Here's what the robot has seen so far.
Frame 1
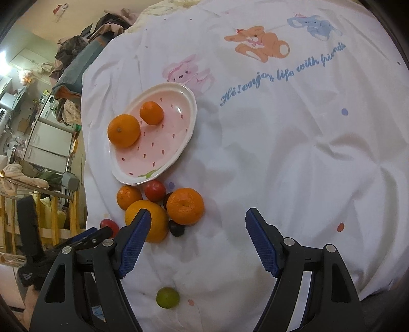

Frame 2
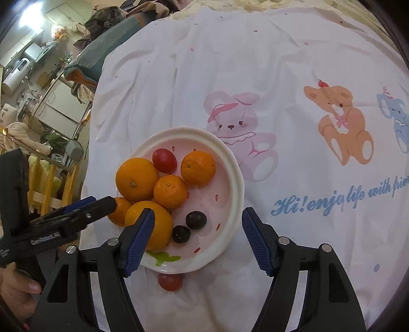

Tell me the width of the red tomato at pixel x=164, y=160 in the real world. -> 4.1 cm
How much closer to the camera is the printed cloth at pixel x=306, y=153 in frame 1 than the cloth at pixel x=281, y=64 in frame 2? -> 5.2 cm
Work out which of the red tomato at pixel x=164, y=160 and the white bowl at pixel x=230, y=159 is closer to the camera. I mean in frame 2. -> the white bowl
